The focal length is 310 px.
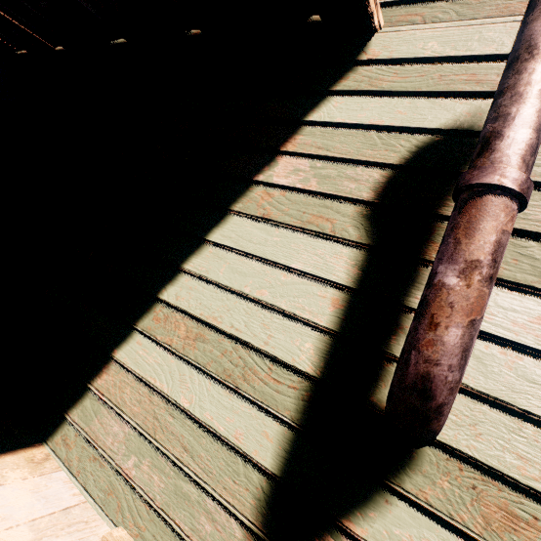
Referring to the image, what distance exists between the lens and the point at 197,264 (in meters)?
1.83

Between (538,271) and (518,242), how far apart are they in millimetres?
134

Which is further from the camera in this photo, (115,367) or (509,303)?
(115,367)

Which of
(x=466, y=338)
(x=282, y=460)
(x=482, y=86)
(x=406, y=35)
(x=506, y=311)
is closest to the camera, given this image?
(x=466, y=338)

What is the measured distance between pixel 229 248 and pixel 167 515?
1.31m

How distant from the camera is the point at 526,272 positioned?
3.73 feet

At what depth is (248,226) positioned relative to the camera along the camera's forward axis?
178cm

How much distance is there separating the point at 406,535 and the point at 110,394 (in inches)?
62.1

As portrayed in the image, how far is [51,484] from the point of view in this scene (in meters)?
1.64

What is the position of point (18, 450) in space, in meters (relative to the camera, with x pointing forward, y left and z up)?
(1.77, 1.40, -1.00)

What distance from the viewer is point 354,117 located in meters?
1.69

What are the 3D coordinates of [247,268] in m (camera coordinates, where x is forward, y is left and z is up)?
(1.69, 0.12, 0.01)

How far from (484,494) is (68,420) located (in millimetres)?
2097

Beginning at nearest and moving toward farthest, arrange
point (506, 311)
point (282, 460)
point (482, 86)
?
point (506, 311), point (282, 460), point (482, 86)

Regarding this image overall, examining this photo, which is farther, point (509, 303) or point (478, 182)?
point (509, 303)

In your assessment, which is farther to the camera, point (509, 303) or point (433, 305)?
point (509, 303)

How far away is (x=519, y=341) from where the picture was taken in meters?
1.08

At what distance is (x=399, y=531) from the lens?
3.48ft

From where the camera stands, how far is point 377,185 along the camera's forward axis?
1512mm

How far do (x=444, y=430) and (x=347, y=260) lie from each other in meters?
0.76

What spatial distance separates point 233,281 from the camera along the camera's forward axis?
168 centimetres

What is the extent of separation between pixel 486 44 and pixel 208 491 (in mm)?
2463

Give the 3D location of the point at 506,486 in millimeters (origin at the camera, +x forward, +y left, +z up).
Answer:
(989, -766, -702)
